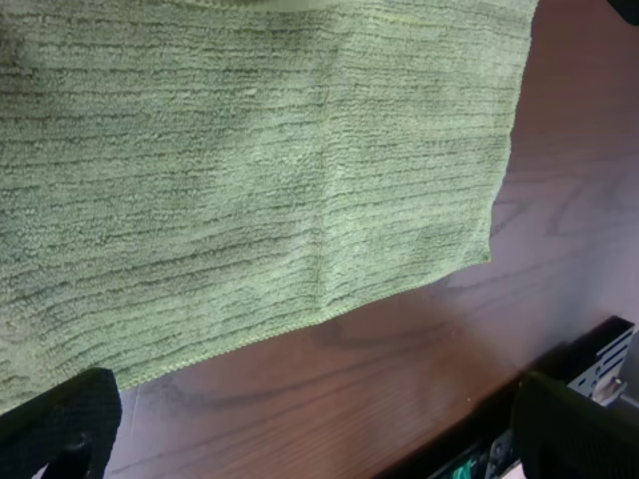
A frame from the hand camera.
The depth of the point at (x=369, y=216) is 242 mm.
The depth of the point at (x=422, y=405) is 347 mm.
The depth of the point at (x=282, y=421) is 257 mm.
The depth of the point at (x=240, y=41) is 170 mm.
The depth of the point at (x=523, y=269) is 370 mm.
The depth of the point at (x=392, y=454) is 344 mm.
